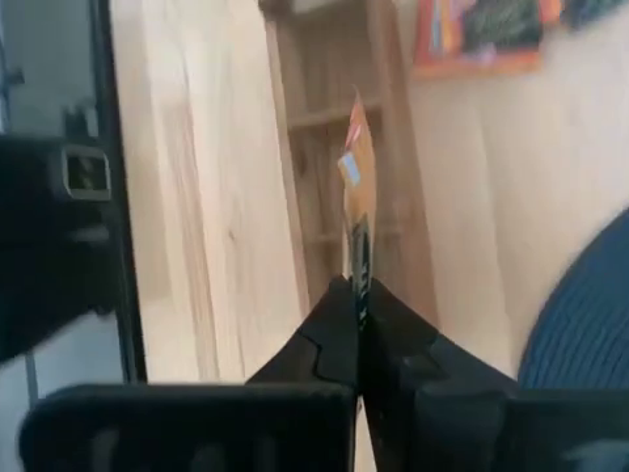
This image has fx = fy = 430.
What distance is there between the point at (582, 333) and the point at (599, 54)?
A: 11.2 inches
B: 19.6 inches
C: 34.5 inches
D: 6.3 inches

D

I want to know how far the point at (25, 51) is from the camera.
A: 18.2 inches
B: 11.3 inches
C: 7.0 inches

A

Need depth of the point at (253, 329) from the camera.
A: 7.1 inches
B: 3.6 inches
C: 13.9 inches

C

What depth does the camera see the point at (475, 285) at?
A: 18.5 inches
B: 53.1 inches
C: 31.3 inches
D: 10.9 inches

D

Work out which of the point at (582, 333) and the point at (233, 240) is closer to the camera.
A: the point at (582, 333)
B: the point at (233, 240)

A

